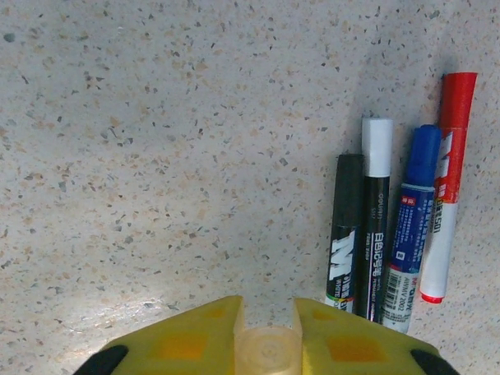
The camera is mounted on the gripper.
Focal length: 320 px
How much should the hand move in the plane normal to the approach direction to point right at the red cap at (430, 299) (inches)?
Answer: 4.2 inches right, then 3.2 inches down.
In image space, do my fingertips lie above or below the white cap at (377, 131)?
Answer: Below.
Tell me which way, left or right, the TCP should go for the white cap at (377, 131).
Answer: Right.
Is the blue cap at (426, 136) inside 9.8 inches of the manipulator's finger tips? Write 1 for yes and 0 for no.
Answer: 1
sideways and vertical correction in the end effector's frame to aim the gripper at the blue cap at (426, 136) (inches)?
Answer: 3.5 inches right, then 0.9 inches up.
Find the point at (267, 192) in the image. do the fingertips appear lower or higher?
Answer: Lower.
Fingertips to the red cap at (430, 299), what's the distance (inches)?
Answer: 6.4 inches.
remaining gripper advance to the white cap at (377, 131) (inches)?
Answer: 3.8 inches.
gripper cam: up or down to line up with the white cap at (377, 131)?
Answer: Up.
